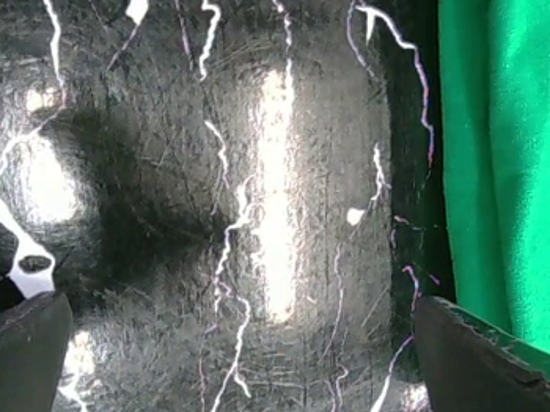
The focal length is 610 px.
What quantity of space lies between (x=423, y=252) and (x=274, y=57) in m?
0.09

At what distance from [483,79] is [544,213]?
0.148ft

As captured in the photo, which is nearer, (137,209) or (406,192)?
(137,209)

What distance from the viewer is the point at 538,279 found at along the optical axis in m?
0.20

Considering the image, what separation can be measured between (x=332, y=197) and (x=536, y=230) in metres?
0.06

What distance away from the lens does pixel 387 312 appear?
211 millimetres

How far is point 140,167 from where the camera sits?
0.15 m

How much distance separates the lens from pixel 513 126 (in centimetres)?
17.8

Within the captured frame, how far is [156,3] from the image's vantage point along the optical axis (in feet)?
0.49

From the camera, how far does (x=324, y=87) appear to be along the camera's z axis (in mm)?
179

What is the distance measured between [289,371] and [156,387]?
45mm

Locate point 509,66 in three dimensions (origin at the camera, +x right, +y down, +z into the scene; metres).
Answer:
(0.064, -0.038, 0.173)

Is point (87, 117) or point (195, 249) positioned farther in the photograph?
point (195, 249)

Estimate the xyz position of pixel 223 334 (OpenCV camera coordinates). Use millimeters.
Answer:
(-15, 38, 178)

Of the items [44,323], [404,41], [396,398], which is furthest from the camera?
[396,398]

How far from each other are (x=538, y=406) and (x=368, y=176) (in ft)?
0.36

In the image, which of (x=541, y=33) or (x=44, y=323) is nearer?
(x=44, y=323)

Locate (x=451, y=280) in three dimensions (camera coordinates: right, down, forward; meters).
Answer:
(0.064, 0.027, 0.225)

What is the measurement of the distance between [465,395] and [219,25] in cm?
10.5

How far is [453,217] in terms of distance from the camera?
20.0cm

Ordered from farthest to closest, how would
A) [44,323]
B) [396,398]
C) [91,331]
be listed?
[396,398], [91,331], [44,323]

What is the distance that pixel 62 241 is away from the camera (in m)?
0.15

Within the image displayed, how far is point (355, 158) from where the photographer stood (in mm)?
190
